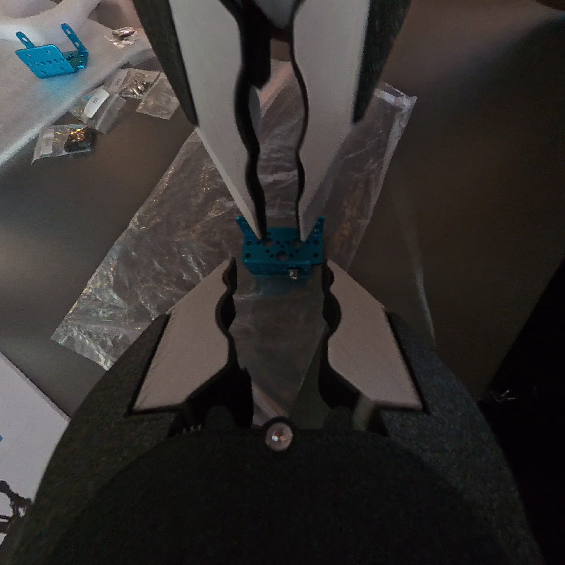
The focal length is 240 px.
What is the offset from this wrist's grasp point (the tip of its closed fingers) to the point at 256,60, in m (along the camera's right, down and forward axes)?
(-0.011, -0.078, -0.054)

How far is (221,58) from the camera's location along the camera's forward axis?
8.9 centimetres

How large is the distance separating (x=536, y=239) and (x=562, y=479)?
5.39 inches

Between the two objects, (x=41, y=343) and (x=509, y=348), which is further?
(x=41, y=343)

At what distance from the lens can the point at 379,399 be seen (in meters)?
0.063

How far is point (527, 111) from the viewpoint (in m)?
0.190

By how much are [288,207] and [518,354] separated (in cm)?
17.4

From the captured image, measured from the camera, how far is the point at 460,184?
0.579 feet

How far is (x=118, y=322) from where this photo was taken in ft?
0.554

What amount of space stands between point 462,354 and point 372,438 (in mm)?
128

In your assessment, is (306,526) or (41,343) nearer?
(306,526)

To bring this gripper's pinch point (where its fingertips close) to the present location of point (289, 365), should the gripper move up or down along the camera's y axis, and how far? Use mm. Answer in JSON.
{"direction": "down", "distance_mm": 67}

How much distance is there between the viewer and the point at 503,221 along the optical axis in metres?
0.165

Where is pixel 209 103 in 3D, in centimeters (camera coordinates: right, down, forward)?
(-3.1, -7.5, 9.9)

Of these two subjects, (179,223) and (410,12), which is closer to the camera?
(179,223)

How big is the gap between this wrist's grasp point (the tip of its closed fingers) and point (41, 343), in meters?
0.183

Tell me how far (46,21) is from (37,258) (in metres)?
0.284

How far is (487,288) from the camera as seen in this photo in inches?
6.00

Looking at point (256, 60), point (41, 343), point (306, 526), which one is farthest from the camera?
point (41, 343)

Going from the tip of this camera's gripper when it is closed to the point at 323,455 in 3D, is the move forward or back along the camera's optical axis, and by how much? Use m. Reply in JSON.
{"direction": "back", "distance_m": 0.104}

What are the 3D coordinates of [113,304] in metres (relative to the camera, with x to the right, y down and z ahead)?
(-0.124, 0.016, 0.174)

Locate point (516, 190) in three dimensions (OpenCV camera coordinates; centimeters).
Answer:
(16.9, -6.7, 17.1)

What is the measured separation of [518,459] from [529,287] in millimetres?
99

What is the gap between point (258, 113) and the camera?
0.144 meters

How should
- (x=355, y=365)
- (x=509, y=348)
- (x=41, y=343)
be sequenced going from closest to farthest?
(x=355, y=365), (x=509, y=348), (x=41, y=343)

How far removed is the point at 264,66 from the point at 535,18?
306 mm

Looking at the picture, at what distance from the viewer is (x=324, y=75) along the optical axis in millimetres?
87
